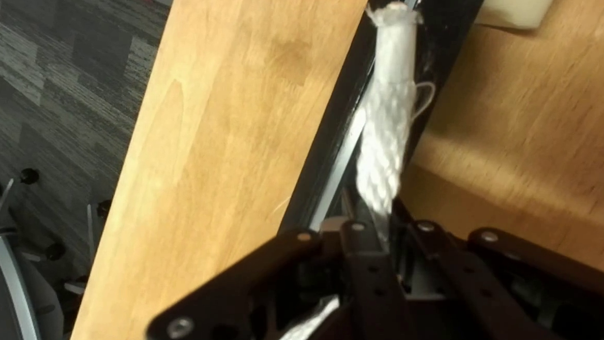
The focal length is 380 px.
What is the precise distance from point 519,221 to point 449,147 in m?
0.054

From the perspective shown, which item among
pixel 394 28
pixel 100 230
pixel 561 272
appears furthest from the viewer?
pixel 100 230

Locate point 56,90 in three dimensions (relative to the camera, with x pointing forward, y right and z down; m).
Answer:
(1.669, -1.076, -0.350)

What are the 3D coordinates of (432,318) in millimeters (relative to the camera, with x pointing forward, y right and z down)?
(89, 31, 35)

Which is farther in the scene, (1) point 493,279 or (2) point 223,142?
(2) point 223,142

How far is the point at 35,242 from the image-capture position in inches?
72.21

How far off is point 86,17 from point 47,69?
1.139 ft

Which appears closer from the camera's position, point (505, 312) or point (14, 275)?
point (505, 312)

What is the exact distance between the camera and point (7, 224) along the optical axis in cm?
191.1

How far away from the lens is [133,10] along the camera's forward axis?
139.3 cm

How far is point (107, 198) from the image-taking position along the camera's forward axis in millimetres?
1564

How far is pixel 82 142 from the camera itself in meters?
1.609

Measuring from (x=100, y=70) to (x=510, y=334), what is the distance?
1.721m

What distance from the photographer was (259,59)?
0.919 feet

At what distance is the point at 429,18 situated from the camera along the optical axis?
162 millimetres

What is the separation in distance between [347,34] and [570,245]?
0.175m

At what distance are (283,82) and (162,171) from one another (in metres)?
0.142

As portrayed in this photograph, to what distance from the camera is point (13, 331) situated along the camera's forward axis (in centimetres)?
90.8

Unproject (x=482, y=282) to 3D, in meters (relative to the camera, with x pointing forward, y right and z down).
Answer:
(0.092, 0.044, 0.027)

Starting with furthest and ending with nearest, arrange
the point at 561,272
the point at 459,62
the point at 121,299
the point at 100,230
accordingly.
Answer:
the point at 100,230 > the point at 121,299 > the point at 459,62 > the point at 561,272

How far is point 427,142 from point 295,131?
91 mm

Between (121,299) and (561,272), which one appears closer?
(561,272)

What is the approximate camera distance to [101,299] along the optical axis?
1.282 ft
